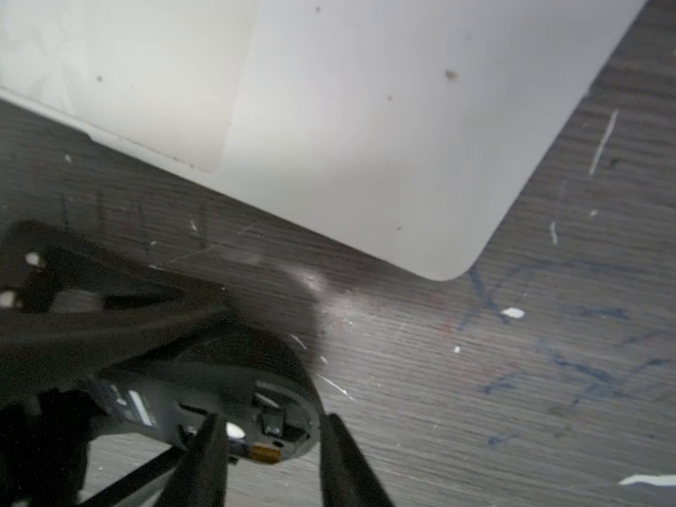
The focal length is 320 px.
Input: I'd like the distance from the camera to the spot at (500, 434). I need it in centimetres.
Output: Approximately 15.7 centimetres.
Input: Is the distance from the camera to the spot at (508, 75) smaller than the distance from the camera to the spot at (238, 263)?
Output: Yes.
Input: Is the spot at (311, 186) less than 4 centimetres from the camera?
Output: No.
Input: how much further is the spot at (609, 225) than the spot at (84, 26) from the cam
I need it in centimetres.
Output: 4.2 centimetres.
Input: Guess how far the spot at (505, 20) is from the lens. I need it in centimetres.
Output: I'd say 8.7 centimetres.
